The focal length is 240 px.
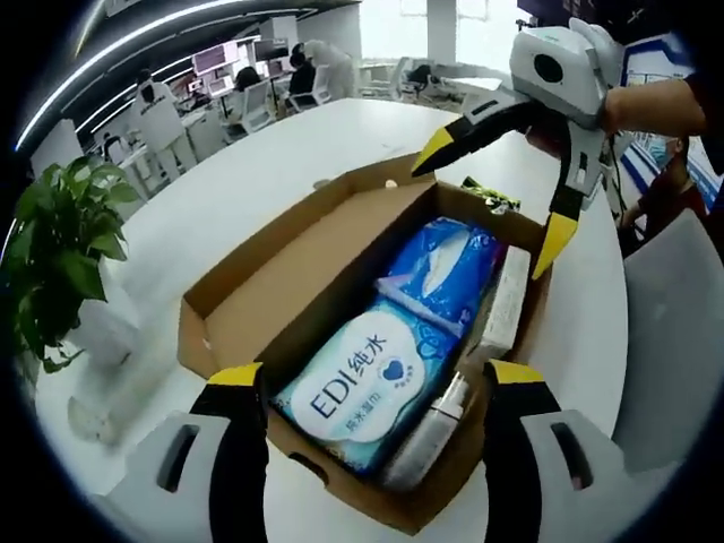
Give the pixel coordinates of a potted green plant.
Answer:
(63, 249)

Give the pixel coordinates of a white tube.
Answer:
(436, 430)

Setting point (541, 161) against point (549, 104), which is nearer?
point (549, 104)

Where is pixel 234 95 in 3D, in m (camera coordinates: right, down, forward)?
(-1.372, -1.662, 1.671)

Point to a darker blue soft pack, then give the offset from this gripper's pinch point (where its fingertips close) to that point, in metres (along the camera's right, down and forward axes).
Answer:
(448, 265), offset (0.077, -0.047, 0.099)

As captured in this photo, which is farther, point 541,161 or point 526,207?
point 541,161

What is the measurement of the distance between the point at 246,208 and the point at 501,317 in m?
0.443

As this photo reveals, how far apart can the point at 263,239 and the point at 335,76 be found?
3230 millimetres

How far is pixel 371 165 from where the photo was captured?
323mm

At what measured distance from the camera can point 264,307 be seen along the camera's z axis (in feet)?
0.629

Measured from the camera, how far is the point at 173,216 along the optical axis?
42.9 centimetres

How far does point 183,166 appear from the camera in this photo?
1.846m

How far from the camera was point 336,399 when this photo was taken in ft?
0.481

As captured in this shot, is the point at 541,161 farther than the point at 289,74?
No

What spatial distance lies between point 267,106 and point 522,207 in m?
2.787

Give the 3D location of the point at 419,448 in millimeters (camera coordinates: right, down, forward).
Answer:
(37, 146, 142)

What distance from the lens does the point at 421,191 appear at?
255 millimetres

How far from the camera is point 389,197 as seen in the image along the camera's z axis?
0.286m

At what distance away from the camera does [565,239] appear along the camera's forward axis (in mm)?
114

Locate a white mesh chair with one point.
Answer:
(666, 338)

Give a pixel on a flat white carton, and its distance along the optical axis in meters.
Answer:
[507,301], 0.184 meters

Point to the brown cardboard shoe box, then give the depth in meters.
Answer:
(296,277), 0.210 meters

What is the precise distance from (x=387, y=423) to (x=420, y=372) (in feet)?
0.143
